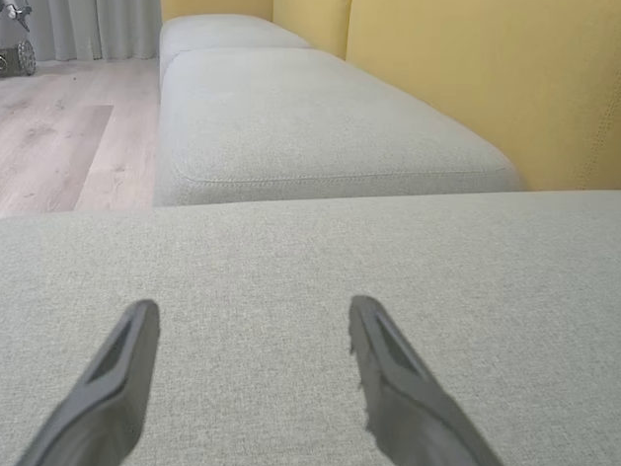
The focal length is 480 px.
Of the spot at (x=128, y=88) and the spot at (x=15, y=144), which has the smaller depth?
Between the spot at (x=128, y=88) and the spot at (x=15, y=144), the one more in the foreground is the spot at (x=15, y=144).
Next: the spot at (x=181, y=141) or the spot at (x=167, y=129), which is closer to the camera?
Of the spot at (x=181, y=141) and the spot at (x=167, y=129), the camera is closer to the spot at (x=181, y=141).
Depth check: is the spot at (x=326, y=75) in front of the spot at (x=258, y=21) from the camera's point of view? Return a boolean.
true
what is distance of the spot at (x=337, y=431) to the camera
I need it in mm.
Measured from the camera, the spot at (x=337, y=431) is 251 mm away.
